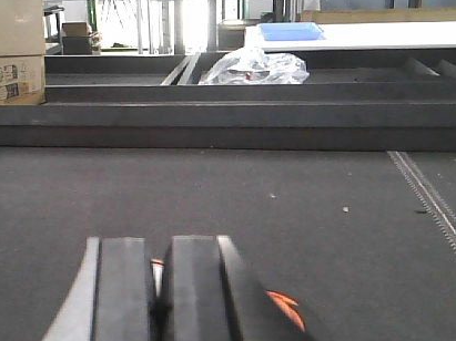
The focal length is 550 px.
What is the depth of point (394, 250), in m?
0.606
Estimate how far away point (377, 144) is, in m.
0.877
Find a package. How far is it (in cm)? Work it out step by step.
Pixel: (246, 64)
Opposite edges: (213, 66), (305, 66)
Apparent size = 305 - 213 = 92 px
Real size: about 27.7 cm
Depth = focal length * real size / apparent size = 550 * 27.7 / 92 = 165.6 cm
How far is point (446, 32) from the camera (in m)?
2.127
